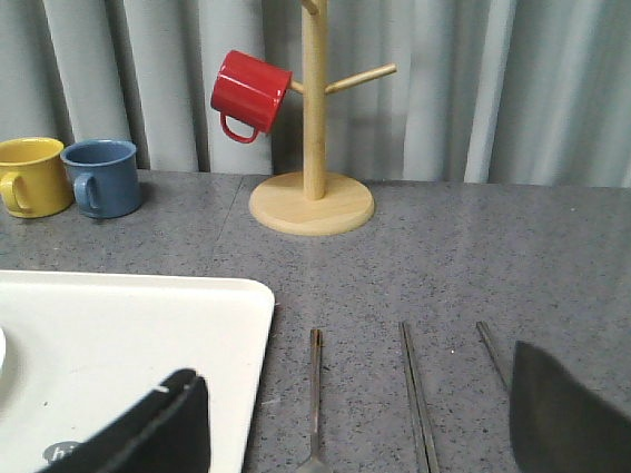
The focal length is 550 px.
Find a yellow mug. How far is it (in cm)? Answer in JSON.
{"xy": [36, 188], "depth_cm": 59.1}
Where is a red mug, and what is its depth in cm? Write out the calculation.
Position in the image: (250, 88)
Endpoints: (213, 86), (278, 112)
Size in the image = sqrt((278 - 213)**2 + (112 - 86)**2) = 70 px
Actual size ~ 6.9 cm
Depth = focal length * actual size / size in the image = 550 * 6.9 / 70 = 54.2 cm
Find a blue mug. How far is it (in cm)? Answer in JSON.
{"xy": [100, 166], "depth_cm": 58.0}
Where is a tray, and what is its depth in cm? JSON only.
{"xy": [95, 340], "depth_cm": 44.3}
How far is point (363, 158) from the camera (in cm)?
73.6
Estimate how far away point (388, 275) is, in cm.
54.2
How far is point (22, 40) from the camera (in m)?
0.657
